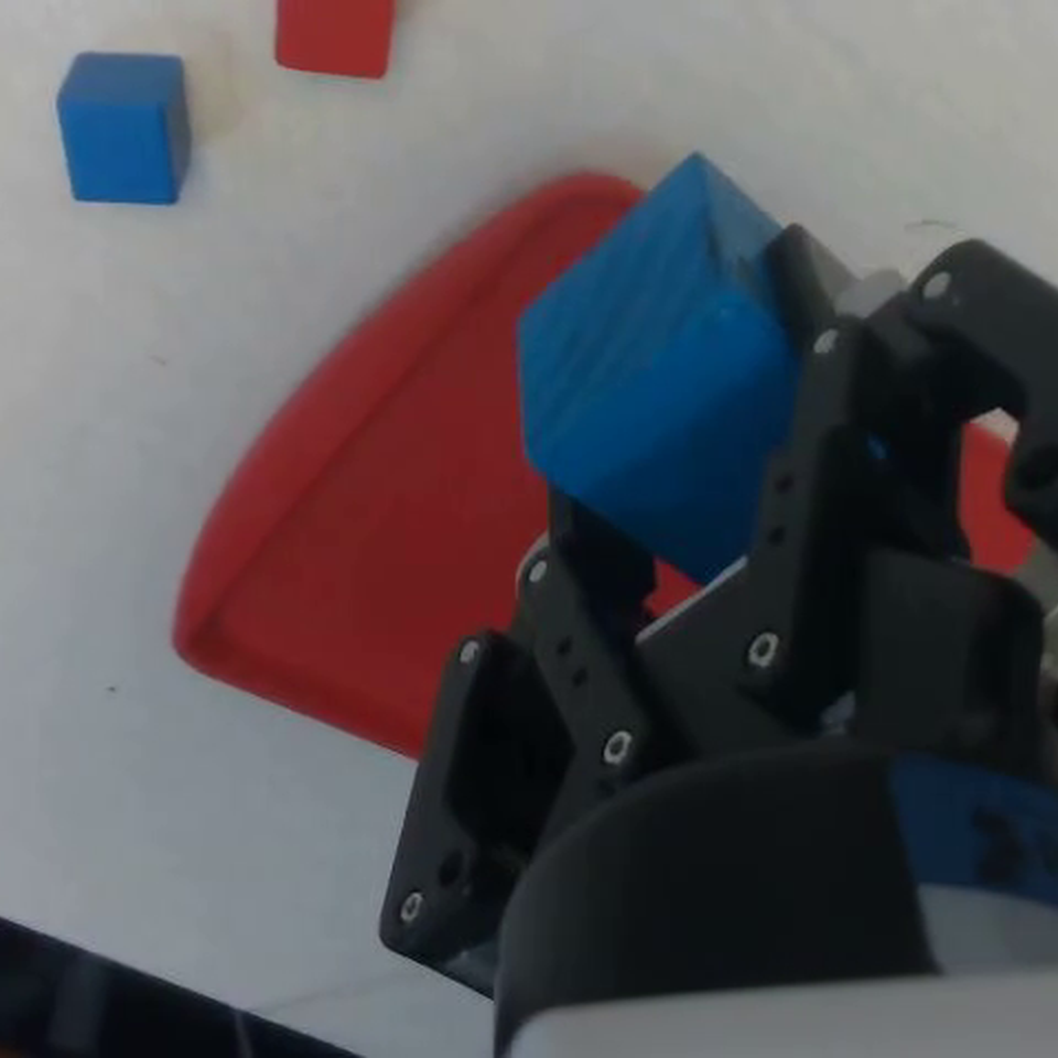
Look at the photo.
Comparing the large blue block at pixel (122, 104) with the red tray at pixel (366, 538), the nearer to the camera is the large blue block.
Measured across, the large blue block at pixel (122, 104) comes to 3.4 centimetres.
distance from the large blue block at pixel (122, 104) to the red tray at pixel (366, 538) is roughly 19.0 centimetres
